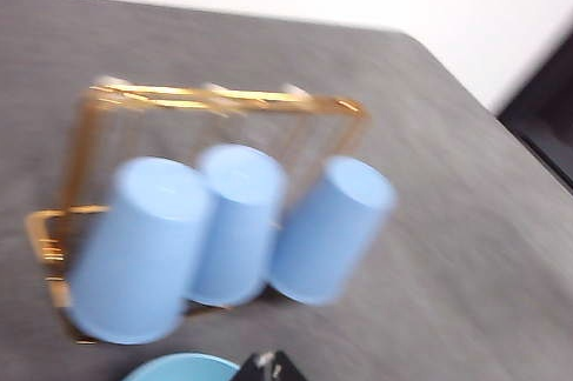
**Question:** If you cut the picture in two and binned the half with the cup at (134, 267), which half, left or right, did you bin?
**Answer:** Left.

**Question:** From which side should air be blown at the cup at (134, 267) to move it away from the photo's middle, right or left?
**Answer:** Right.

